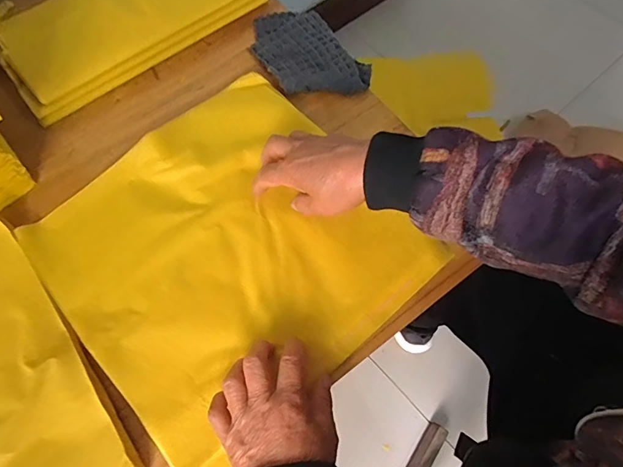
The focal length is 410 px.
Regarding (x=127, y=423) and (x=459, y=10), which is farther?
(x=459, y=10)

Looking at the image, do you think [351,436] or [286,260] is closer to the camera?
[286,260]

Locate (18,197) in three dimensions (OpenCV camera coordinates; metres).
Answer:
(-0.313, -0.038, 0.437)

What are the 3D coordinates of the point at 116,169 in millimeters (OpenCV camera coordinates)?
(-205, -67, 431)

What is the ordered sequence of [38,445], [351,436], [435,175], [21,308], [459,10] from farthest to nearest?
[459,10]
[351,436]
[21,308]
[38,445]
[435,175]

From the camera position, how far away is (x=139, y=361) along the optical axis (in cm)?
36.6

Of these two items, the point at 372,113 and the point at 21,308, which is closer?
the point at 21,308

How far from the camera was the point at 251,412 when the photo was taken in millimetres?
317

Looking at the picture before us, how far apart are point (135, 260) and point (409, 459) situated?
639mm

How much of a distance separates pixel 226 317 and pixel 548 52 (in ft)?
4.685

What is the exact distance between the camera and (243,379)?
1.087ft

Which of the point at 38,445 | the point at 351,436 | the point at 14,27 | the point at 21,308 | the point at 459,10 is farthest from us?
the point at 459,10

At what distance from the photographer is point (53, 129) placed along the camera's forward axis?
470 mm

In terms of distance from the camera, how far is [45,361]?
0.360 metres

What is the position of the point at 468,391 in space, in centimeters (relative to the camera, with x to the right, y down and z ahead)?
(29.9, 30.2, 77.4)

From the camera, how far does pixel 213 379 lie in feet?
1.196

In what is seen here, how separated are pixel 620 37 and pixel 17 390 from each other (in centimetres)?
156.7

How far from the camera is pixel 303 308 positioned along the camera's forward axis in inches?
15.38

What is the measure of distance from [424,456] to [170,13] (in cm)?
80.5

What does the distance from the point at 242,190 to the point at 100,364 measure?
0.213m

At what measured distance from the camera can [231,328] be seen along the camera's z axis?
15.10 inches

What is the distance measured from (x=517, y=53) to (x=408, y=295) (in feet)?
4.355

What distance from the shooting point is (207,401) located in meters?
0.359
